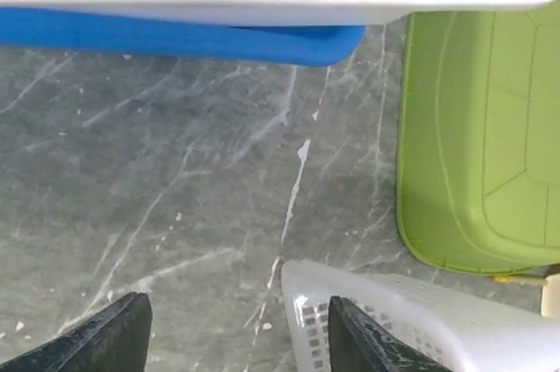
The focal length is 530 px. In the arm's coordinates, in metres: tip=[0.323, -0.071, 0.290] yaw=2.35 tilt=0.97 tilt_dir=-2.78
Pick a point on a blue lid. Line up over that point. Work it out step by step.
Blue lid: pixel (101, 35)
Where the gripper would land: (76, 262)
Gap right in the picture ~ -0.009 m, ignoring height (the point only appears right of the landing spot because of the viewpoint)
Gap up in the picture ~ 0.127 m
Picture right, in the arm's axes = (cos(yaw), sin(yaw)) = (cos(2.35), sin(2.35)) = (-0.703, 0.711)
Picture up, in the arm's axes = (-sin(yaw), cos(yaw)) = (-0.711, -0.703)
Move = gap right * picture right + gap up * picture up = -0.009 * (-0.703, 0.711) + 0.127 * (-0.711, -0.703) = (-0.084, -0.096) m
Goal = tip + move = (0.323, -0.071) + (-0.084, -0.096) = (0.239, -0.167) m
Length of the move = sqrt((-0.084)**2 + (-0.096)**2) = 0.128 m
Lined up before the move (within 0.02 m)? 0.128 >= 0.02, so no
